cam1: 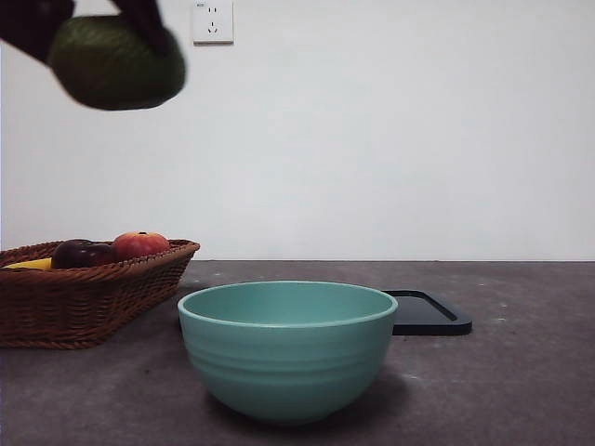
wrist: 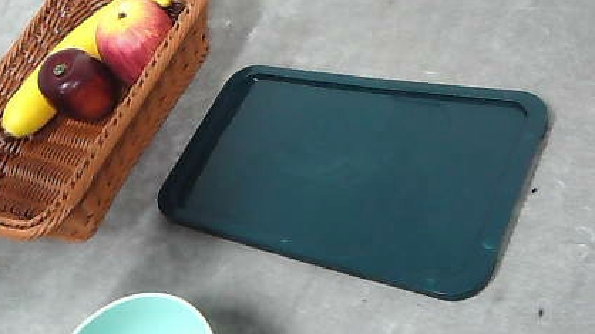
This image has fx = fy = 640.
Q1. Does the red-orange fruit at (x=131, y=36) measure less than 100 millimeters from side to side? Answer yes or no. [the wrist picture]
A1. yes

